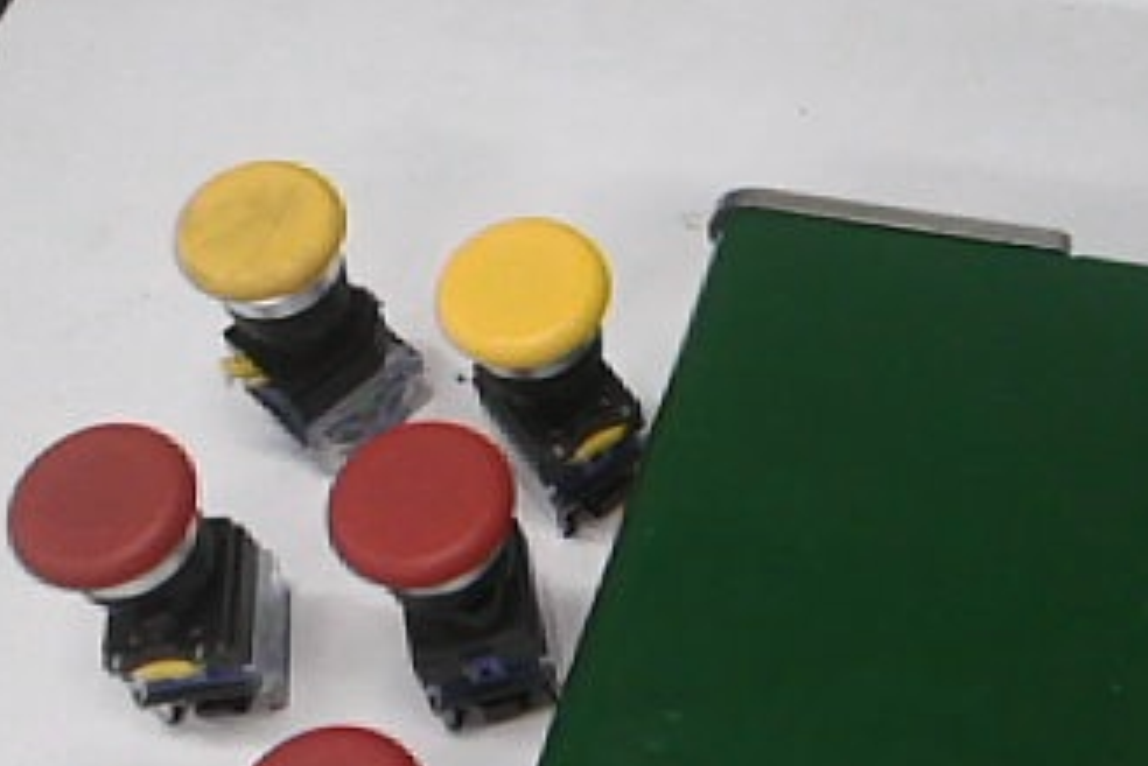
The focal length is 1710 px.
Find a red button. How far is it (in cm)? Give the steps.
Location: (106, 505)
Opposite edges: (16, 551), (191, 463)
Apparent span = √((191 − 16)² + (551 − 463)²) = 196 px
True span ≈ 3.8 cm
Depth = focal length × true span / apparent span = 1710 × 3.8 / 196 = 33.2 cm
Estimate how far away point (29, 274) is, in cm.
47.7
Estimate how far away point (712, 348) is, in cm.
36.6
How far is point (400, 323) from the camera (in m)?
0.458
